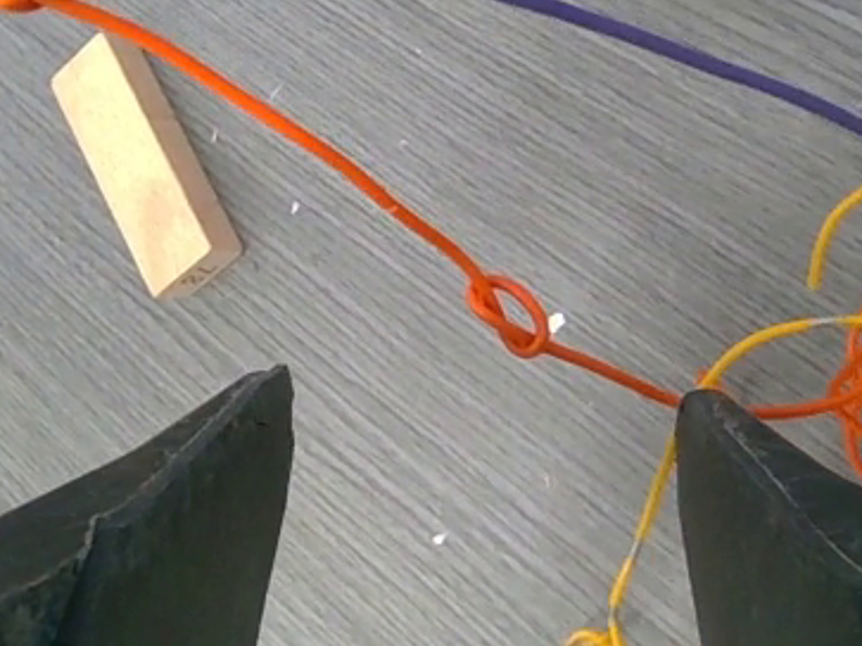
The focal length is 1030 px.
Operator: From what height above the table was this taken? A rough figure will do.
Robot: ~23 cm
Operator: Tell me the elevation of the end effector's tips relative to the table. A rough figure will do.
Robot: ~9 cm
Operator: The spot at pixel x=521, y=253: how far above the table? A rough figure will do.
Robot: ~0 cm
